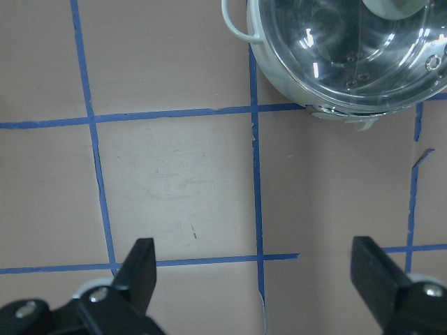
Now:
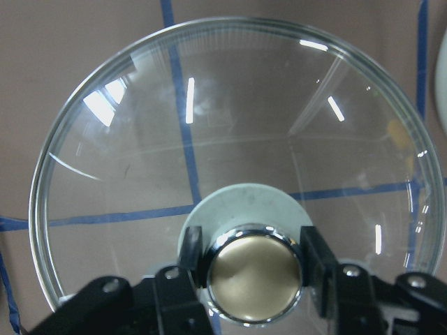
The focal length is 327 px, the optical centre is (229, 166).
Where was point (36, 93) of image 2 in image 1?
out of view
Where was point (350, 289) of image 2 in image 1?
on the gripper
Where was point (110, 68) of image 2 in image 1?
out of view
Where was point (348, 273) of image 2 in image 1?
on the gripper
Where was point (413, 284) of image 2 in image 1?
on the gripper
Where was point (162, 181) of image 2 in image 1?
[64, 97]
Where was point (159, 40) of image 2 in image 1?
out of view
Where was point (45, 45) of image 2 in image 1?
out of view
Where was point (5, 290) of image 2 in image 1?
out of view
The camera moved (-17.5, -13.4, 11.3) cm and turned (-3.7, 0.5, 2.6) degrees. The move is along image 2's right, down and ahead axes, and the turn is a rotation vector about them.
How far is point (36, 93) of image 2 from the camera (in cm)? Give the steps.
Same point in image 1: out of view, so can't triangulate
Depth by eye ≈ 32.0 cm
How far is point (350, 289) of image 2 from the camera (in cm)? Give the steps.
Same point in image 1: it moves with the camera, so can't triangulate
Depth by eye ≈ 10.0 cm
